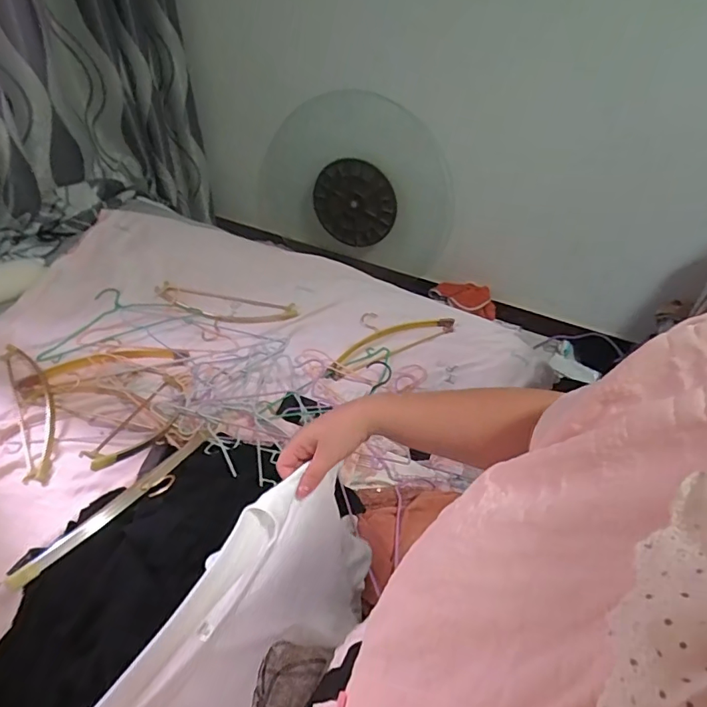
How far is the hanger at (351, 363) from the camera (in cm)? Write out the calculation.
Endpoints: (323, 374), (453, 319)
True size ≈ 35.4 cm
Size in pixels = √((453 − 323)² + (374 − 319)²) = 141 px
Focal length ≈ 490 px
Distance = focal length × true size / size in pixels = 490 × 35.4 / 141 = 123.0 cm
